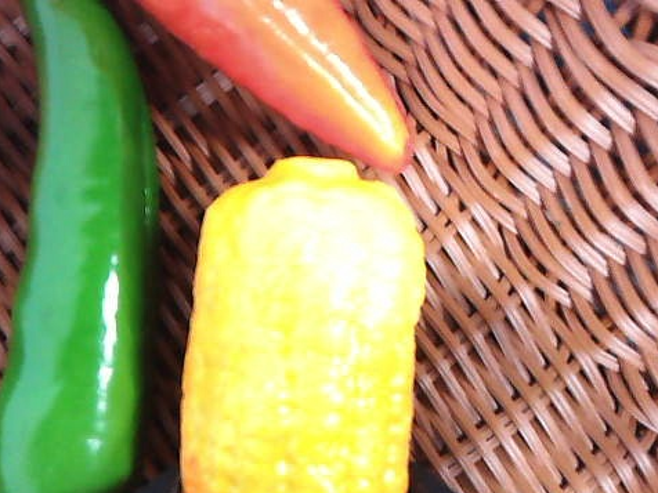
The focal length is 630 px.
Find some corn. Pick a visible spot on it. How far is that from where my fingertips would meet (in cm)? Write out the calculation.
Where the fingertips would meet: pixel (300, 482), depth ≈ 12.3 cm
Corn: pixel (306, 416), depth ≈ 10.1 cm
Ahead = object depth − fingertip depth = 10.1 − 12.3 = -2.2 cm
Right of the fingertips ≈ 0.1 cm
Down from the fingertips ≈ -1.6 cm
Straight-line distance = √(ahead² + right² + down²) = √((-2.2)² + 0.1² + (-1.6)²) = 2.7 cm
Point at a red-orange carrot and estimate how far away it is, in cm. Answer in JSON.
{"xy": [299, 62], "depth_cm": 13.5}
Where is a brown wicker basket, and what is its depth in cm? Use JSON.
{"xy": [561, 276], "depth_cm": 14.4}
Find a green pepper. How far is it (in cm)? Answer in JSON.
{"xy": [79, 305], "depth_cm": 13.4}
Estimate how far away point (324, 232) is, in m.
0.103
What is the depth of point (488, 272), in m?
0.150
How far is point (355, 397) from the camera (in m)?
0.103
